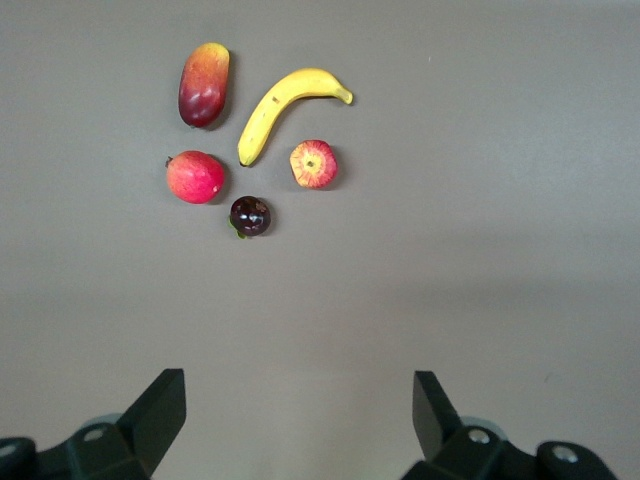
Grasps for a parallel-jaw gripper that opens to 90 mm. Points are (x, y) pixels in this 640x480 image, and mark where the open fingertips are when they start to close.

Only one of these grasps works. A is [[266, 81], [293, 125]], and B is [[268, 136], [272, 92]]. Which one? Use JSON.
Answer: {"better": "A", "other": "too_narrow"}

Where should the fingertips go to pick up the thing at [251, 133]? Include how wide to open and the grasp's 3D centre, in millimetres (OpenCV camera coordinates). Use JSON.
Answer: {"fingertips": [[270, 85], [290, 119]], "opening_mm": 57, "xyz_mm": [-64, -212, 578]}

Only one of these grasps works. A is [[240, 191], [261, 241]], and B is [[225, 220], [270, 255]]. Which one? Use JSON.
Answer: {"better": "A", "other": "slips"}

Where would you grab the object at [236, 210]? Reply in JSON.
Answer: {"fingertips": [[246, 189], [258, 241]]}

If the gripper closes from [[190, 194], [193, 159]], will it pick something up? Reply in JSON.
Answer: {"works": false, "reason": "too_narrow"}

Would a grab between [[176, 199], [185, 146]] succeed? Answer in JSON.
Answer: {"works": true}

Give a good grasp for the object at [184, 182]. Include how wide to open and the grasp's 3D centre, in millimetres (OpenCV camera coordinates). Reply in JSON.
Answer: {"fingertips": [[195, 207], [199, 146]], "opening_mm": 90, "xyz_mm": [-187, -99, 574]}

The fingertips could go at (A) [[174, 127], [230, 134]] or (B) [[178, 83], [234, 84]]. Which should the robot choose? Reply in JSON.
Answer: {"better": "B", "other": "slips"}

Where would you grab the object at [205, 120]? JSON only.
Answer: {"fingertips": [[177, 81], [235, 89]]}

